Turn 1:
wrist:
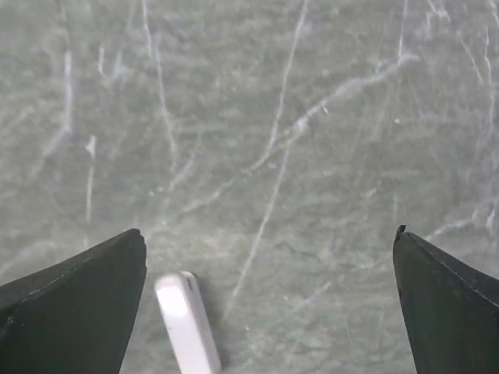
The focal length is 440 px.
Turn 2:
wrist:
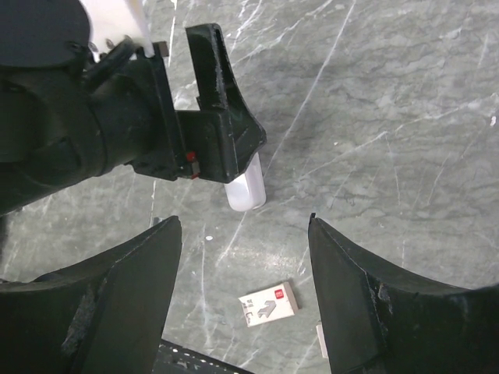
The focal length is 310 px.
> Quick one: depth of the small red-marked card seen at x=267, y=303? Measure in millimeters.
303 millimetres
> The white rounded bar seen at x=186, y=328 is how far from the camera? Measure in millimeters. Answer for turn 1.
391 millimetres
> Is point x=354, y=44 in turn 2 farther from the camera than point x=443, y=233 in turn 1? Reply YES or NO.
NO
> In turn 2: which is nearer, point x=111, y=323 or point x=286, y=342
point x=111, y=323
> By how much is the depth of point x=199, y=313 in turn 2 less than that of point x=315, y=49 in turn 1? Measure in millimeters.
132 millimetres
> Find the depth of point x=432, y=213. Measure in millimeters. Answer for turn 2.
267 millimetres
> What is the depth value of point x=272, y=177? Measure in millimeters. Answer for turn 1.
457 millimetres
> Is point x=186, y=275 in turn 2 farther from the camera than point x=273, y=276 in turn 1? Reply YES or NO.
NO
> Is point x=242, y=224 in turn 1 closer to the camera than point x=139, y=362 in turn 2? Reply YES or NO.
NO
